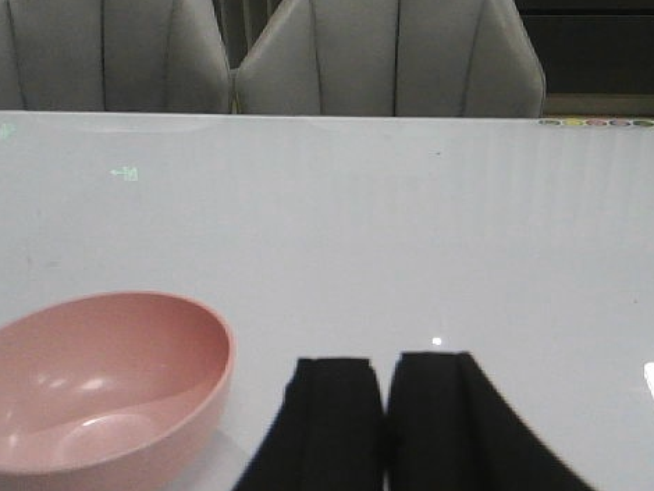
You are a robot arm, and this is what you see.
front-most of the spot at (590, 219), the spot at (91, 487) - the spot at (91, 487)
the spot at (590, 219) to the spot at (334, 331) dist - 28.7 centimeters
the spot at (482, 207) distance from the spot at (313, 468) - 58.1 centimeters
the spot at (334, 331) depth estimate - 47.1 centimeters
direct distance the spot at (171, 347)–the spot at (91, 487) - 11.4 centimeters
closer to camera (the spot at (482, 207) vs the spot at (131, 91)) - the spot at (482, 207)
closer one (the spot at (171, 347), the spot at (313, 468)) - the spot at (313, 468)
